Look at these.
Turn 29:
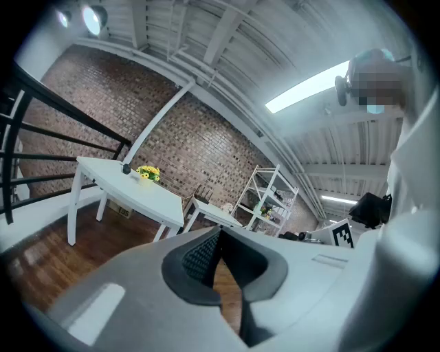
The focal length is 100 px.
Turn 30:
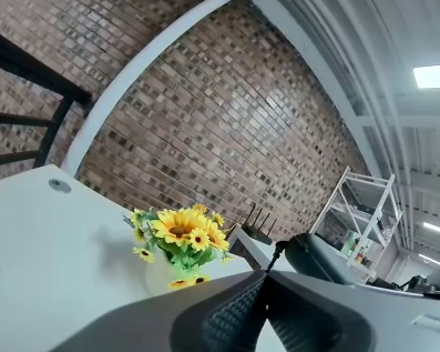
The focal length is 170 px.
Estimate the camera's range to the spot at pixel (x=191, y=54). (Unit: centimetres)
About 106 cm
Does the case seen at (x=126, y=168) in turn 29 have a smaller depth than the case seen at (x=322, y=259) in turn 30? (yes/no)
No
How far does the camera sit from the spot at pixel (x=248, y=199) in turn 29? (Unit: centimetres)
About 224 cm
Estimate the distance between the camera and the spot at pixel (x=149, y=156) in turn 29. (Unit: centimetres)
About 150 cm
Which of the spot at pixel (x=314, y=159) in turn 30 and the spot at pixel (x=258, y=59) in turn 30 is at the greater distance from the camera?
The spot at pixel (x=314, y=159) in turn 30
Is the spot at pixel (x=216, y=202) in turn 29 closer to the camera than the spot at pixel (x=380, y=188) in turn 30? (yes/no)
No
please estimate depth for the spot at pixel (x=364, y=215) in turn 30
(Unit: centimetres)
About 122 cm
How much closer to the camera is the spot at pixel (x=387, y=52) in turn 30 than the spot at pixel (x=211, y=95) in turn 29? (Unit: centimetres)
91 cm
